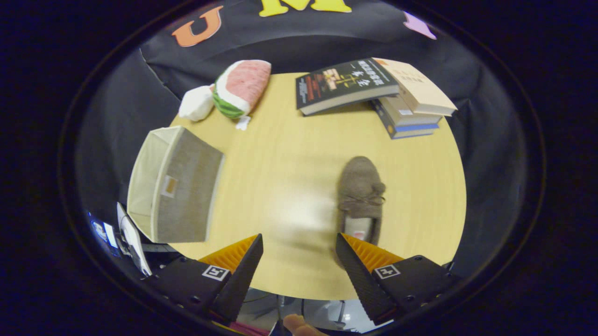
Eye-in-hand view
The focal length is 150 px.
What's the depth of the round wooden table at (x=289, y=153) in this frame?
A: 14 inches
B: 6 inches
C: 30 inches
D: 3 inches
A: 14 inches
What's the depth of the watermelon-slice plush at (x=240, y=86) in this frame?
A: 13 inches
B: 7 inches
A: 13 inches
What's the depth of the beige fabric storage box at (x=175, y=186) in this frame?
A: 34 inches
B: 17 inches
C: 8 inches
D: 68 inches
C: 8 inches
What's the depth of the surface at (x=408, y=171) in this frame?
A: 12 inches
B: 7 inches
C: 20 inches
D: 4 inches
A: 12 inches
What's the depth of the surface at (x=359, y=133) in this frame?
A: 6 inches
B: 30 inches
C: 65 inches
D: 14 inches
D: 14 inches
